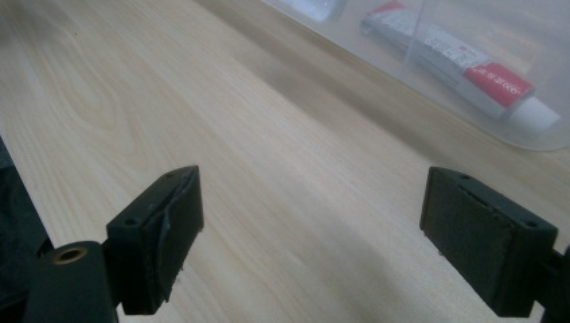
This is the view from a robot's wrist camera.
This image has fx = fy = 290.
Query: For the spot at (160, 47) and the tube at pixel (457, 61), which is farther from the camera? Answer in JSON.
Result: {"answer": "spot at (160, 47)"}
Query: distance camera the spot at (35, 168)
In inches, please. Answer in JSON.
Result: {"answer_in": 7.4}
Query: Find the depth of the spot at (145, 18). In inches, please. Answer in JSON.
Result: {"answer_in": 9.7}
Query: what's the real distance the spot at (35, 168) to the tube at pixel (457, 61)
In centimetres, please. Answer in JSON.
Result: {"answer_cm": 26.7}
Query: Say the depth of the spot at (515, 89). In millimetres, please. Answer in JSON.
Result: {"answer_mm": 145}
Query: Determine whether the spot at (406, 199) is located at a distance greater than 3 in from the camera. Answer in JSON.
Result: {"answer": true}
